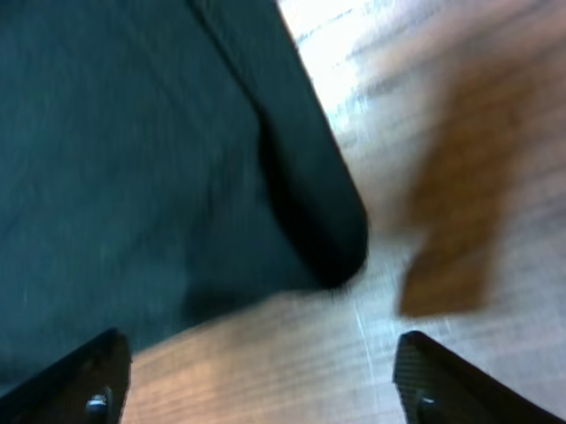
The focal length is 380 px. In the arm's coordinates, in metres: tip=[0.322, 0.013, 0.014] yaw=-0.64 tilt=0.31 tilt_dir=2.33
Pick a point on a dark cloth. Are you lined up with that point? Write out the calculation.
Dark cloth: at (122, 194)
Where the gripper would land: (285, 298)
Error right in the picture ≈ -0.055 m
Error up in the picture ≈ 0.027 m
Picture right, in the arm's axes = (cos(yaw), sin(yaw)) = (cos(-0.64), sin(-0.64)) = (0.802, -0.597)
Picture up, in the arm's axes = (-sin(yaw), cos(yaw)) = (0.597, 0.802)
Move = error right × picture right + error up × picture up = -0.055 × (0.802, -0.597) + 0.027 × (0.597, 0.802) = (-0.028, 0.054) m
New position = tip + move = (0.322, 0.013) + (-0.028, 0.054) = (0.294, 0.067) m
Length of the move = √((-0.028)² + 0.054²) = 0.061 m
Lined up (within 0.02 m)? 0.061 ≥ 0.02, so no
